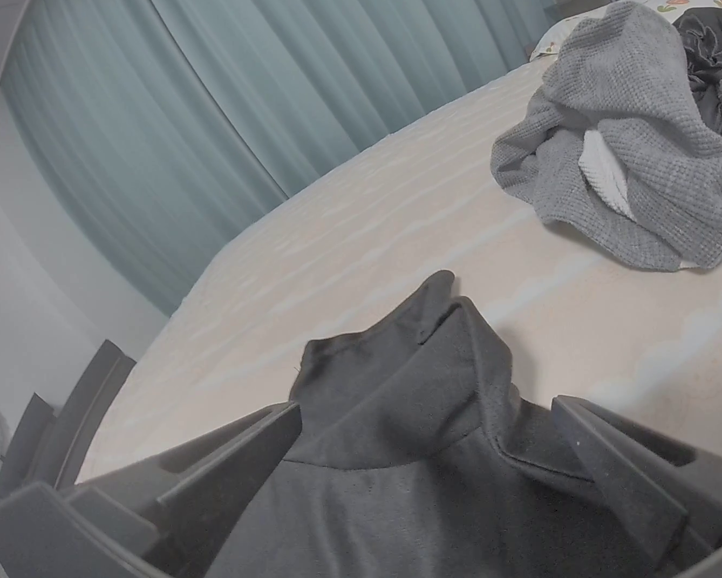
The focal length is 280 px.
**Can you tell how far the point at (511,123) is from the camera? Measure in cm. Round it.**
35 centimeters.

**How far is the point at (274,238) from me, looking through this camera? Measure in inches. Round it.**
27 inches.

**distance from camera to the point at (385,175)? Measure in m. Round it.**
0.50 meters.

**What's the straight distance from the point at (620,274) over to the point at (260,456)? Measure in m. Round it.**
0.18 meters.

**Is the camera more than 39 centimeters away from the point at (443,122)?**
Yes.

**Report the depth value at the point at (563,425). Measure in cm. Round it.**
7 centimeters.

